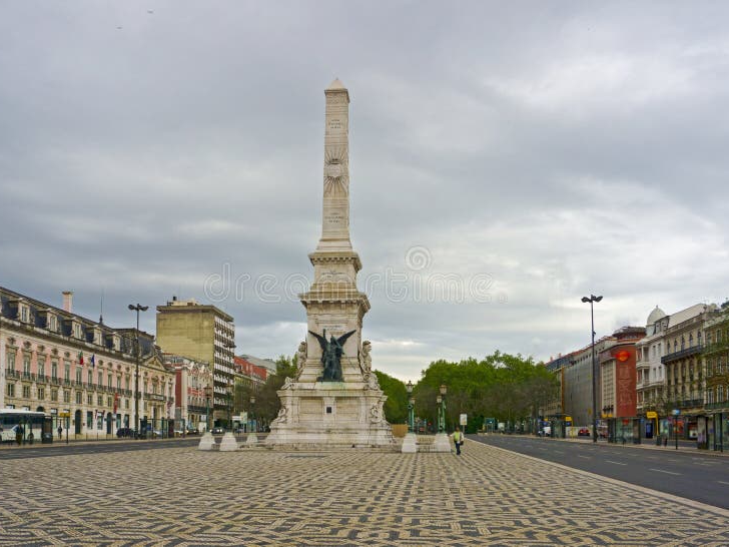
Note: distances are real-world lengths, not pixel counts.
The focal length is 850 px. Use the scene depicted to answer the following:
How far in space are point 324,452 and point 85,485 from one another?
24.5 metres

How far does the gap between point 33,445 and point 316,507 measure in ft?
168

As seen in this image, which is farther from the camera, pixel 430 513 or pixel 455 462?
pixel 455 462

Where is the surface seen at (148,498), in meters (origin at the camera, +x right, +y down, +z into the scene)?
(-4.60, 4.79, 18.09)

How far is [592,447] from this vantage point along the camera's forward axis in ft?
210

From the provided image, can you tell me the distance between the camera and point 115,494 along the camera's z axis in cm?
1899

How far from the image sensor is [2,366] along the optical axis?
7392 centimetres

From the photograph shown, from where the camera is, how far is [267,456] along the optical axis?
4086cm

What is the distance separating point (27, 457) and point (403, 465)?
17.6 metres

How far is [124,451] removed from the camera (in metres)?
48.0

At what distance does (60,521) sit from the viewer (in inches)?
546

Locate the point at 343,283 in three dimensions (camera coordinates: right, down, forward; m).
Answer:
(-1.31, 0.61, 54.27)

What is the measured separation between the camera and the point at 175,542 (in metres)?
11.6

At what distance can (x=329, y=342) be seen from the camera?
2072 inches

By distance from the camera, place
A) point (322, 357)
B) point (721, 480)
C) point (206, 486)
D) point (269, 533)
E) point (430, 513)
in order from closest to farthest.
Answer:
1. point (269, 533)
2. point (430, 513)
3. point (206, 486)
4. point (721, 480)
5. point (322, 357)

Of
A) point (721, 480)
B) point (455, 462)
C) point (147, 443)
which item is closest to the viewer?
point (721, 480)

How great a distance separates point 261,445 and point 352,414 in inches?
229

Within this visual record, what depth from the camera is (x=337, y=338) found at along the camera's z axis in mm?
53173

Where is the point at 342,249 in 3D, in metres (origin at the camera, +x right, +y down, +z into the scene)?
(-1.39, -1.52, 55.02)

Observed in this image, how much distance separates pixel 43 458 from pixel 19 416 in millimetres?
29682

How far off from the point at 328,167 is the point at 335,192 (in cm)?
182

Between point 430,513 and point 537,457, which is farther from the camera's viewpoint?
point 537,457
